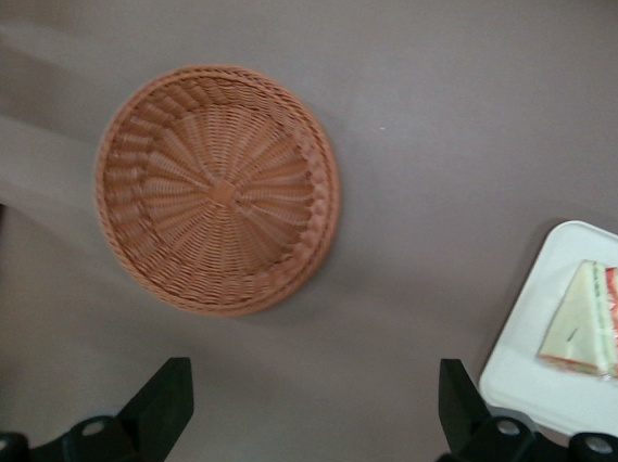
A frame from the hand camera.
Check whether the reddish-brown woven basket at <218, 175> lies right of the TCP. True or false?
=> false
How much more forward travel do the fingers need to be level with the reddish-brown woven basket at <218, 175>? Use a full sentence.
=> The approach depth from the fingertips to the reddish-brown woven basket at <218, 175> is about 14.9 inches.
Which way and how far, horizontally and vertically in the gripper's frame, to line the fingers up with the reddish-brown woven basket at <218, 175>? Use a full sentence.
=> The alignment correction needed for the reddish-brown woven basket at <218, 175> in the tool frame is 5.9 inches to the left and 2.3 inches up.
